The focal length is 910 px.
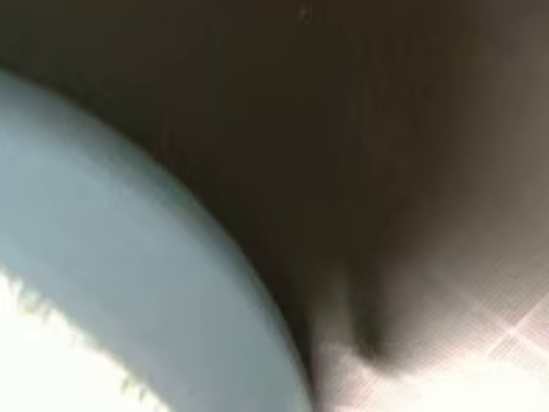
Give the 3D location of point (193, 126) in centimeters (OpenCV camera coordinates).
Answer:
(-0.8, -0.9, 9.8)

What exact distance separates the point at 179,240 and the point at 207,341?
0.012 m

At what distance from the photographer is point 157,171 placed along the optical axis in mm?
101

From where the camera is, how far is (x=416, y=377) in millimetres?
107

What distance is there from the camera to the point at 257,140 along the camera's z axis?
98 mm

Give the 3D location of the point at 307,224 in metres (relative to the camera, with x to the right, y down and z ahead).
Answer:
(0.004, 0.002, 0.101)

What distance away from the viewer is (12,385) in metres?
0.109

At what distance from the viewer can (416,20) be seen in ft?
0.297

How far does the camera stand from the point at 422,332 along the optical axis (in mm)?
105

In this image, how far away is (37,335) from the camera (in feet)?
0.350

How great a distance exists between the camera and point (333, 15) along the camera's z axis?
9.1cm

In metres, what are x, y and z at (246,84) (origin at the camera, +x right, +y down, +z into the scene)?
(-0.003, -0.013, 0.096)

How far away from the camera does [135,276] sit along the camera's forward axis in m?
0.103

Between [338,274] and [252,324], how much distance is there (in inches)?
0.46

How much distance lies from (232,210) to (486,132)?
2.9 centimetres
